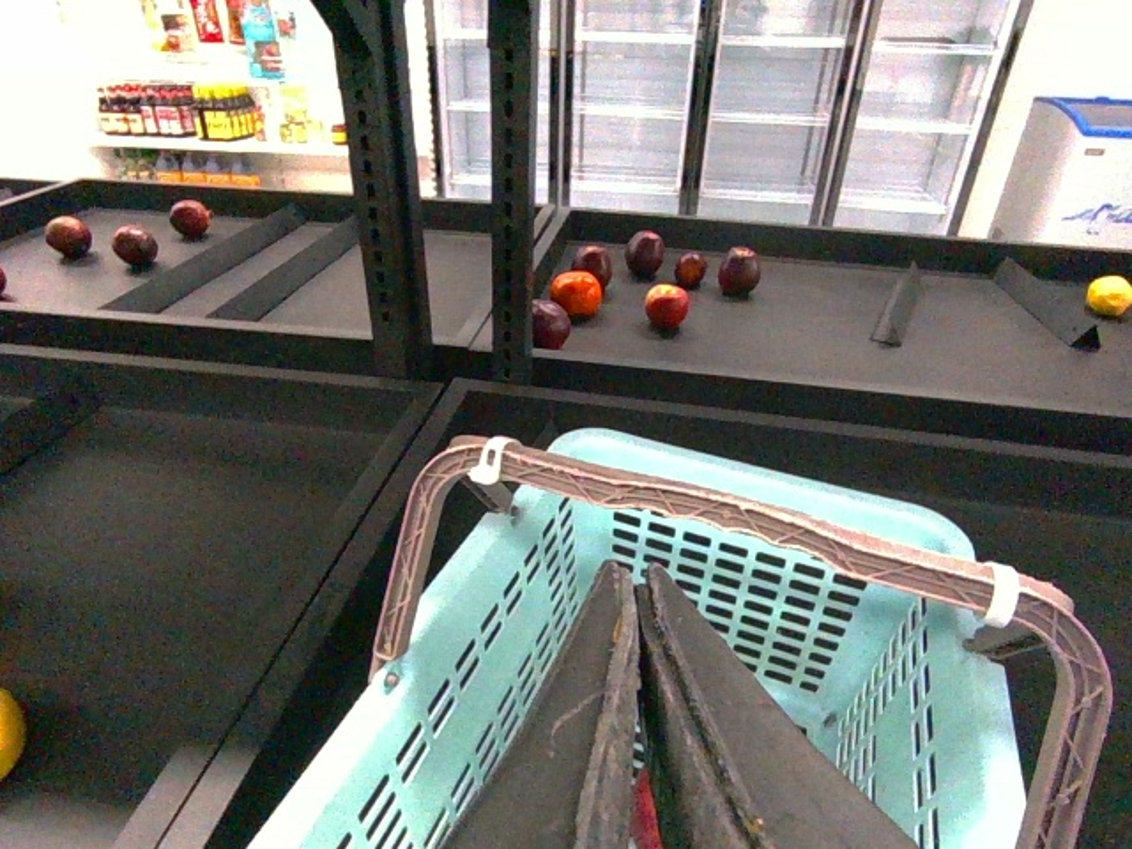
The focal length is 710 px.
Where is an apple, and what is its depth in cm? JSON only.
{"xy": [665, 301], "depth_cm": 120.4}
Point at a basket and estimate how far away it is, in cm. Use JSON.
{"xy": [867, 664], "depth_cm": 51.1}
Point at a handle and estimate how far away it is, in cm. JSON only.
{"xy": [984, 588], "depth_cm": 25.8}
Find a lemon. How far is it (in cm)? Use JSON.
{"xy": [1109, 292], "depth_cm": 129.9}
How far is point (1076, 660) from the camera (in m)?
0.25
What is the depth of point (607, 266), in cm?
133.5
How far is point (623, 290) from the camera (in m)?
1.39
